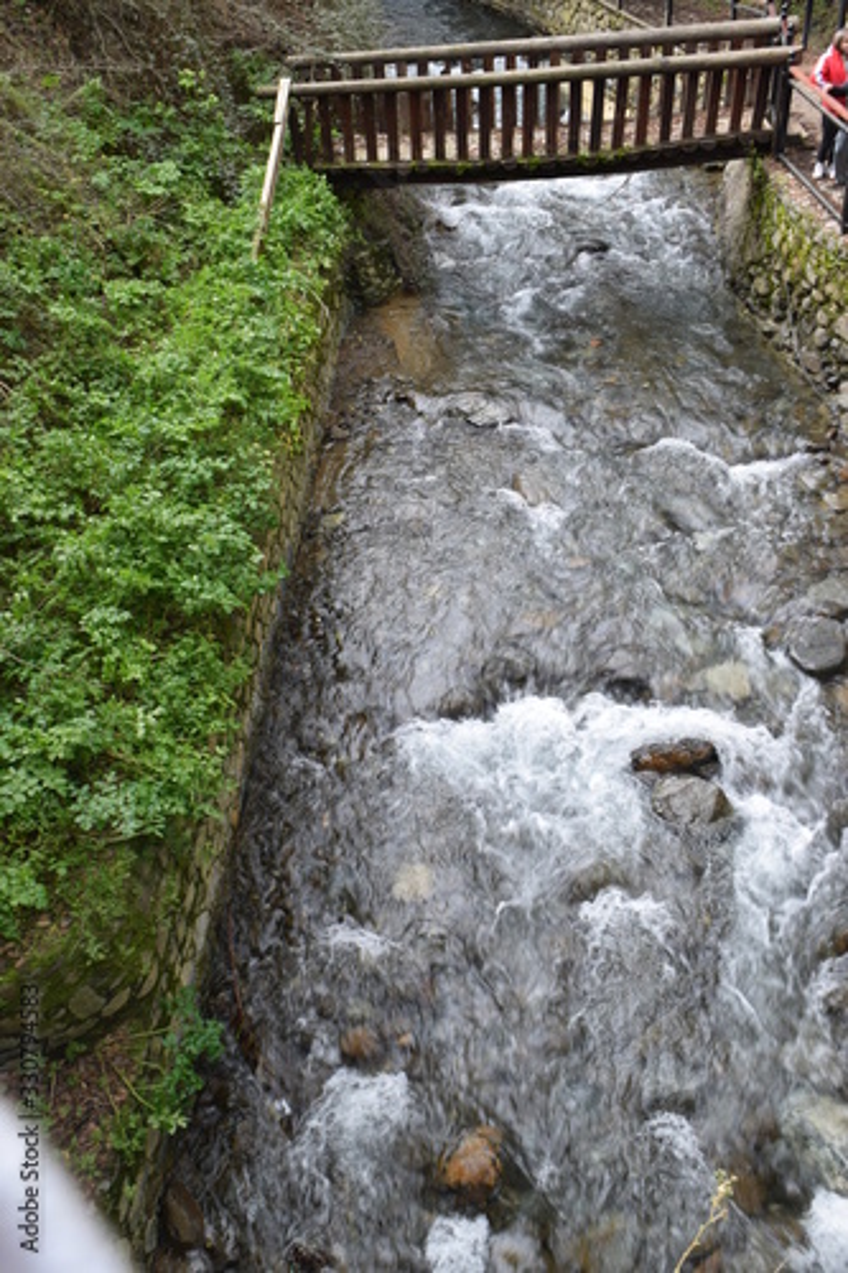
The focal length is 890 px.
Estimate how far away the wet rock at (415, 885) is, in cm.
520.7
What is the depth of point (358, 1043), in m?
4.56
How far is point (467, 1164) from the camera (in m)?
4.09
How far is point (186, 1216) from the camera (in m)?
3.95
